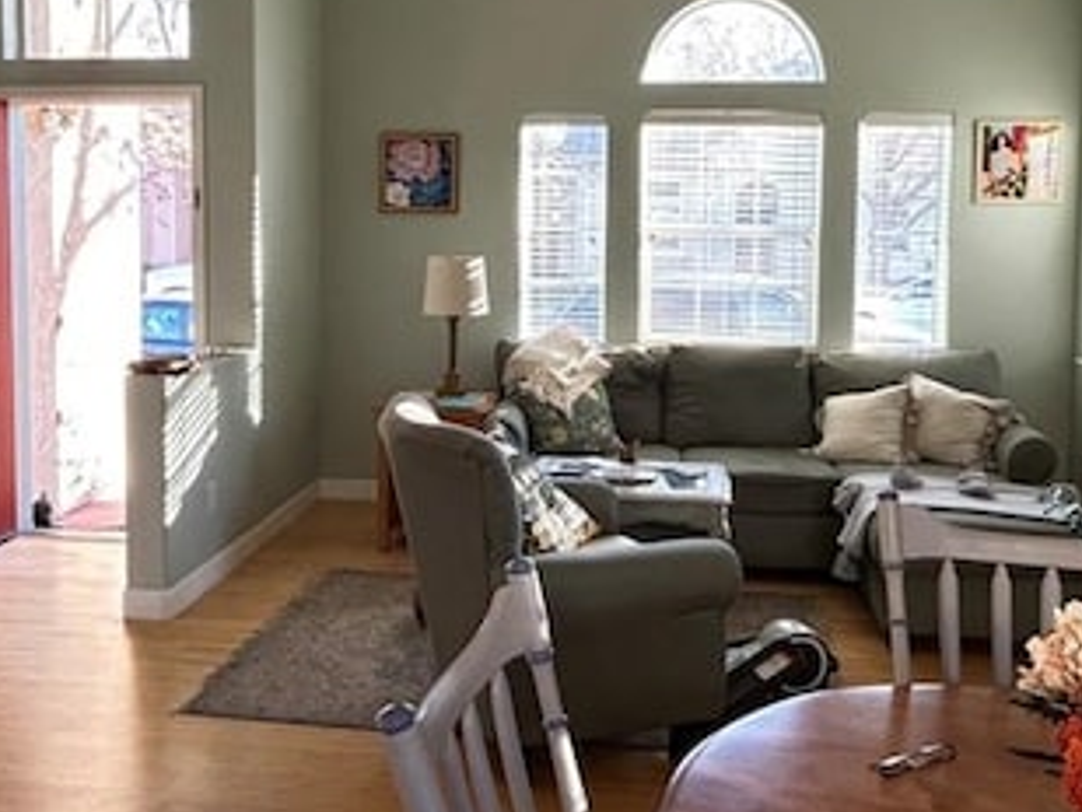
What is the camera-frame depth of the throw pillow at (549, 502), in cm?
327.7
